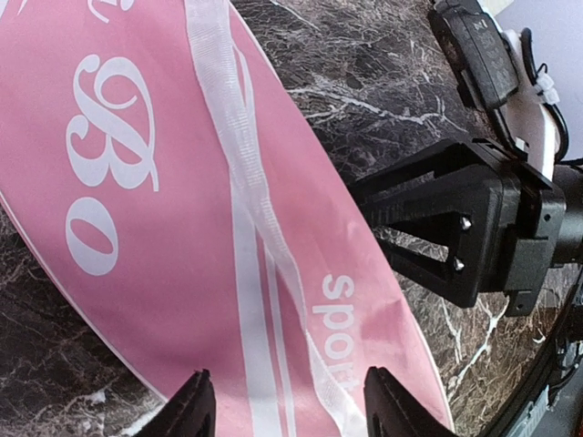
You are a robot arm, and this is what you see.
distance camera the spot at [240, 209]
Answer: Roughly 12.9 cm.
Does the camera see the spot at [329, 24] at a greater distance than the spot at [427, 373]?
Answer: Yep.
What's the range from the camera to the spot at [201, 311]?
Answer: Roughly 12.7 cm.
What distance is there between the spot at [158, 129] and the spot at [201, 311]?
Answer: Roughly 8.2 cm.
